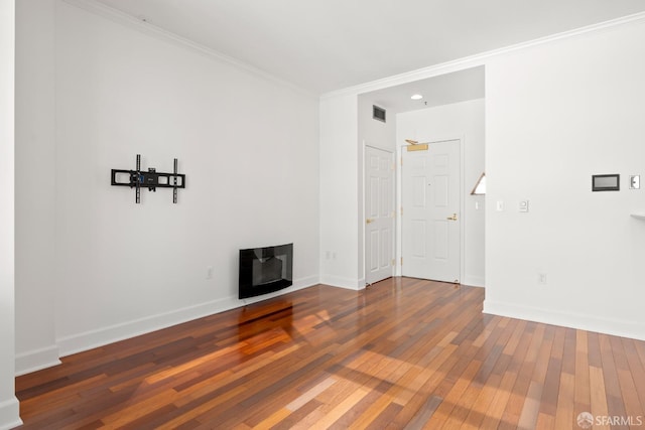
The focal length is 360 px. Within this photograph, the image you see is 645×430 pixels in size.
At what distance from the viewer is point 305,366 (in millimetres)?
2740

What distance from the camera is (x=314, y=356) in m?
2.90

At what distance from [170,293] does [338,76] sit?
10.9 ft

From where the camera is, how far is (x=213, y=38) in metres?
3.69

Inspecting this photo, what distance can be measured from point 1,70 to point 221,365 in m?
2.29

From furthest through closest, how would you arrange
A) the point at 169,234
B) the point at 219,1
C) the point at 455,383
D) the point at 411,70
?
the point at 411,70 → the point at 169,234 → the point at 219,1 → the point at 455,383

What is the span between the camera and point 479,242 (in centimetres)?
535

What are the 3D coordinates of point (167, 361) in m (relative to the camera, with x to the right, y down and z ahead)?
(-1.21, 1.14, 2.83)

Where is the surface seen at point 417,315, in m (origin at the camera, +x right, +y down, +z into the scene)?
(1.04, 1.10, 3.95)

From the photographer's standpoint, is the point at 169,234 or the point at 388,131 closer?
the point at 169,234

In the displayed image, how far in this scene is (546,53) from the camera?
3.71 m

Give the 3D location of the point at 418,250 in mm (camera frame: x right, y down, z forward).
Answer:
(1575, 577, 5926)

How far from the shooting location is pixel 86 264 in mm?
3008

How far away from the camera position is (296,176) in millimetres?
5152

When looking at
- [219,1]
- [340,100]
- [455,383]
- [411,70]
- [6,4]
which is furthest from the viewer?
[340,100]

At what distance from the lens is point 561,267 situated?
3.67 metres

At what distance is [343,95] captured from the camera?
5.30m

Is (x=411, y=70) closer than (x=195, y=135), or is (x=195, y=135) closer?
(x=195, y=135)

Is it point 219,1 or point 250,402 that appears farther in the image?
point 219,1

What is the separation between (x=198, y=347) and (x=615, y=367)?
3278 millimetres

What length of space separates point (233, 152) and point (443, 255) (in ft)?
11.6

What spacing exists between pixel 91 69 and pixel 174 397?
2.67m

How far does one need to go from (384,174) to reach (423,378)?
3757 millimetres
